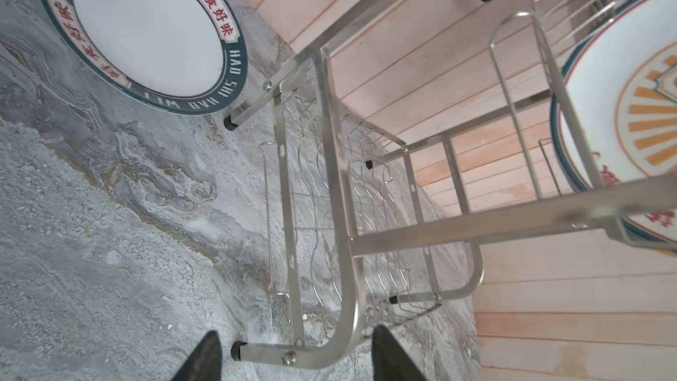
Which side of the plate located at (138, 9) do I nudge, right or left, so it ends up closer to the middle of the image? left
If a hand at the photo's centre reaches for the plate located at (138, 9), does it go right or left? left
